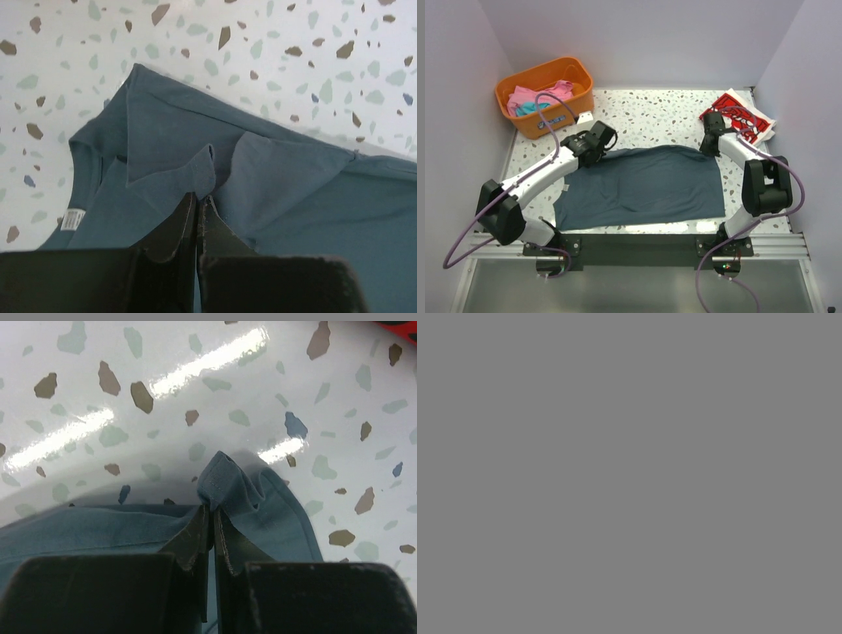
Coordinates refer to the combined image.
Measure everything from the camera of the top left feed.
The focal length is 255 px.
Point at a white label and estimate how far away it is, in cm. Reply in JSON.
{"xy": [70, 220], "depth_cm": 28.1}
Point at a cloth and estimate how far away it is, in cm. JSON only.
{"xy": [273, 176], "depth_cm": 26.3}
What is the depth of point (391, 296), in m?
0.288
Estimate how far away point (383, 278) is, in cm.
28.7
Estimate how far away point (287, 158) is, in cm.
26.4
